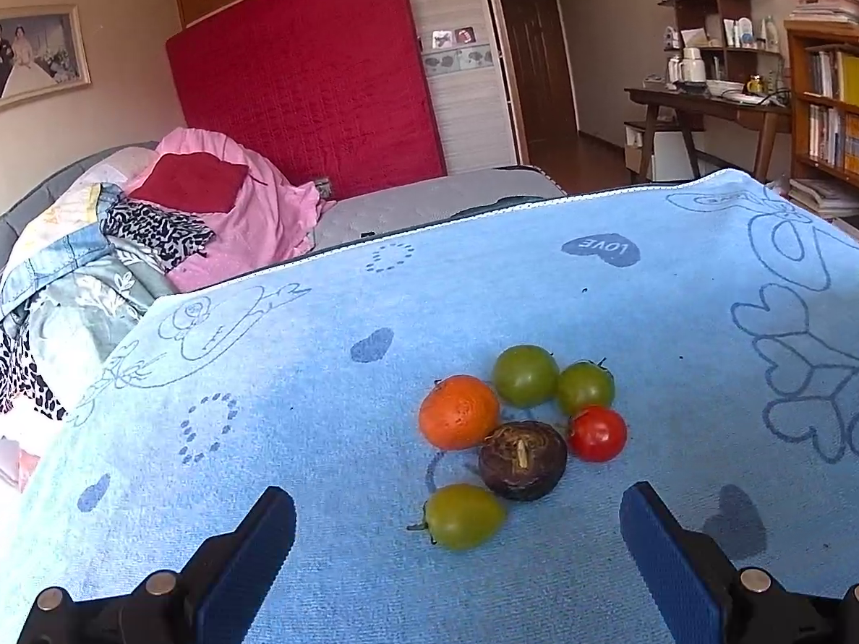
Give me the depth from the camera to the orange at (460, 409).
20.5 cm.

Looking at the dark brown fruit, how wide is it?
3.9 cm.

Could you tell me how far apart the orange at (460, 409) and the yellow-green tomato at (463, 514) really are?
5.2 cm.

